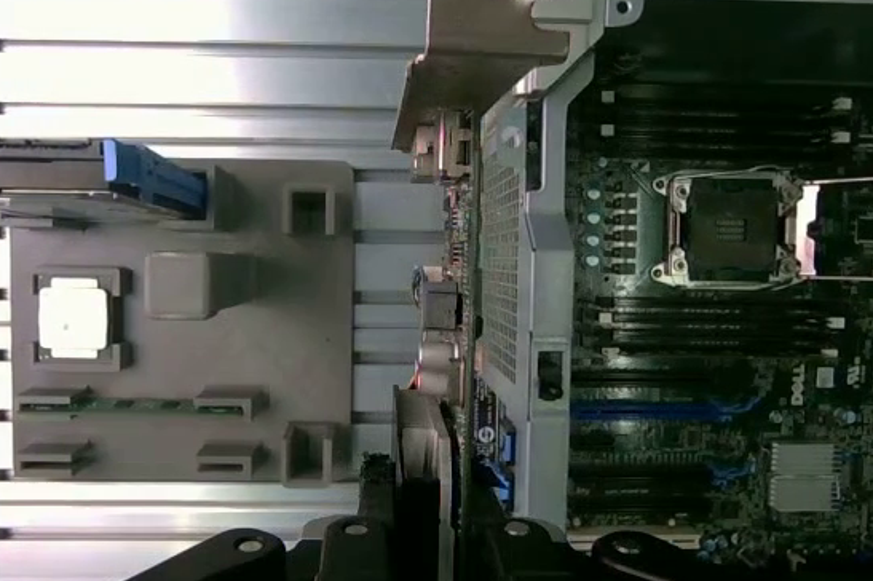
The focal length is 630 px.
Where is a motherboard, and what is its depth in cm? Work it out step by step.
Location: (739, 211)
Opposite edges: (737, 85), (737, 561)
Span in the image = 561 - 85 = 476 px
True span ~ 30.6 cm
Distance = focal length * true span / span in the image = 630 * 30.6 / 476 = 40.5 cm
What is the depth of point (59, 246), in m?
0.40
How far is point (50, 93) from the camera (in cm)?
40.2
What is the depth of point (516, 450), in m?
0.27
